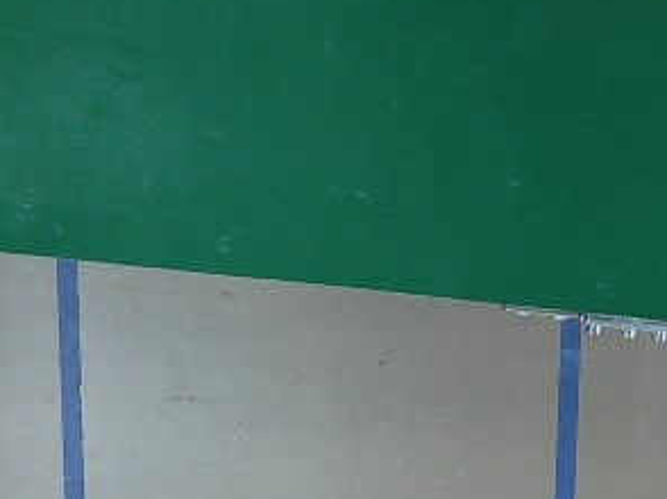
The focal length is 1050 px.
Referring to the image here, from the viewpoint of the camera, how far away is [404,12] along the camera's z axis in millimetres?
435

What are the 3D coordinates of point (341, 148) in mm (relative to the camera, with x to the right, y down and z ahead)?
(4, -41, 441)

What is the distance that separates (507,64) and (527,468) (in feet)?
0.665

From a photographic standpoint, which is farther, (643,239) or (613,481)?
(613,481)

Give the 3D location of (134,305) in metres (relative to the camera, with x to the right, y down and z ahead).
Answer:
(-0.096, 0.028, 0.529)

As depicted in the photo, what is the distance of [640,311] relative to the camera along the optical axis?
0.427m

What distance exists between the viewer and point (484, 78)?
1.417 feet

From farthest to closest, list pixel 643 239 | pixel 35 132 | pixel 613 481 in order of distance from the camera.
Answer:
1. pixel 613 481
2. pixel 35 132
3. pixel 643 239

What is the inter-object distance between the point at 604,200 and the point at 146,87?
193 millimetres

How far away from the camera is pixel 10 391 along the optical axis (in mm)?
540

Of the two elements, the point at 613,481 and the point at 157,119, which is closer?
the point at 157,119

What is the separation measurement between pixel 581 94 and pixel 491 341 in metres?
0.139

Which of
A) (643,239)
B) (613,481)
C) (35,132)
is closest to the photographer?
(643,239)

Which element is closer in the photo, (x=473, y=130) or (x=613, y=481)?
(x=473, y=130)

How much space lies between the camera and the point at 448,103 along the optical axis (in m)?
0.434

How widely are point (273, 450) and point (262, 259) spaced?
124mm

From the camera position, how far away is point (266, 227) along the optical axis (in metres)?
0.447

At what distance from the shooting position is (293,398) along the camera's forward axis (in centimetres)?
52.3

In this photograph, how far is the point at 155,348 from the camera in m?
0.530

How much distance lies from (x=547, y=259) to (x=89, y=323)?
0.233m

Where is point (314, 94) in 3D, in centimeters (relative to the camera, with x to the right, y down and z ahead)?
(-0.7, -6.3, 44.2)

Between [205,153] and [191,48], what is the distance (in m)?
0.042

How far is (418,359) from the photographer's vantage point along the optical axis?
0.514 metres
